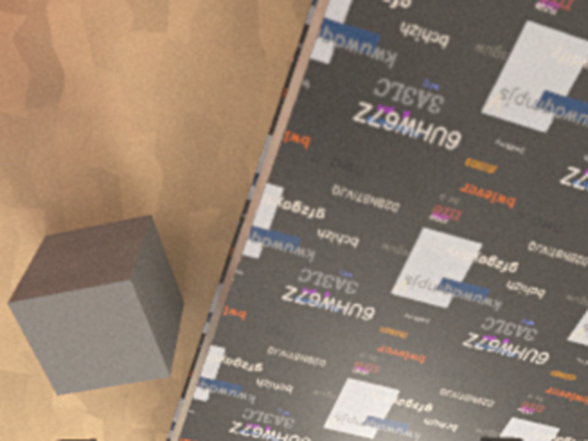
Input: Judging from the image, how far is the book at column 472, row 236 from the surface at column 13, row 53?
Output: roughly 13.1 cm
Input: Camera-to-cube at column 101, row 306 range?
Output: roughly 17.8 cm
Input: farther from camera: the surface at column 13, row 53 than the surface at column 531, row 26?
Output: yes
Input: distance from camera to the book at column 472, row 236?
Output: roughly 17.4 cm
Input: If I'm looking through this camera, how far away is the surface at column 391, row 409?
Output: roughly 20.4 cm
